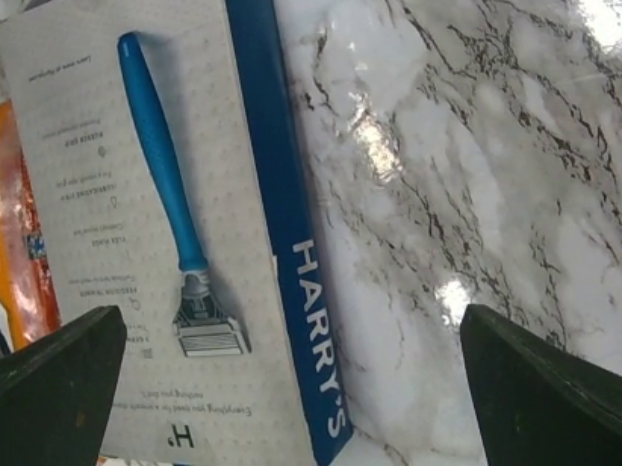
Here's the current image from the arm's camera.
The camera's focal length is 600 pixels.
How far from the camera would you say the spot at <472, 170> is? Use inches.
7.8 inches

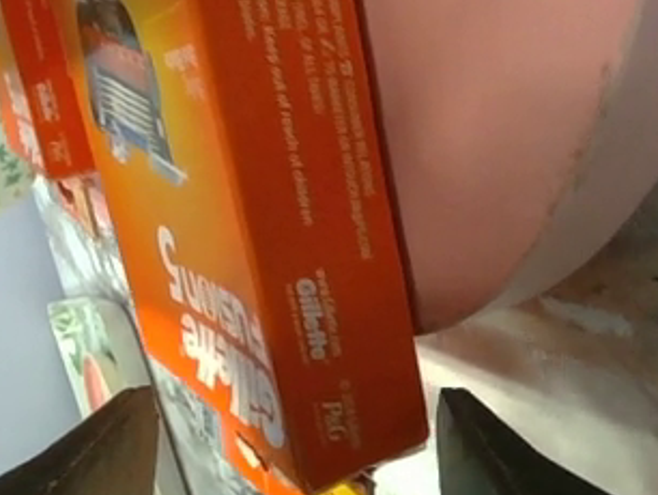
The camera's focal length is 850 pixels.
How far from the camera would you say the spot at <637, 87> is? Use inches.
3.4 inches

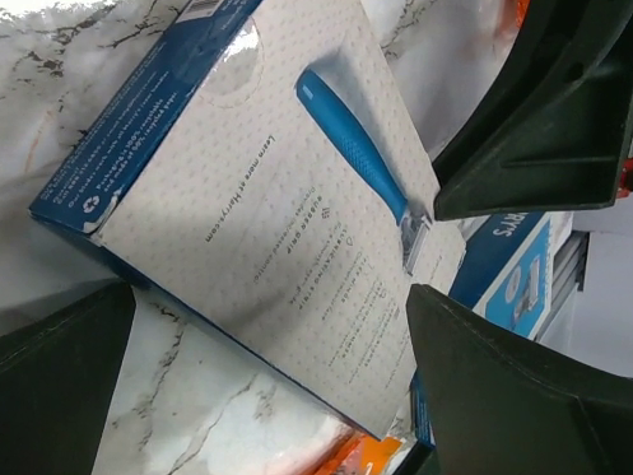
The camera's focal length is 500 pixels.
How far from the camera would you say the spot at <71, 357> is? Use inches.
4.3 inches

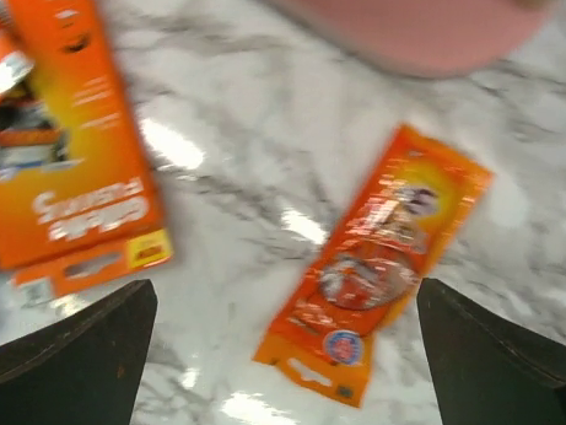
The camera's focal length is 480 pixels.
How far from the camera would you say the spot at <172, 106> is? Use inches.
12.7 inches

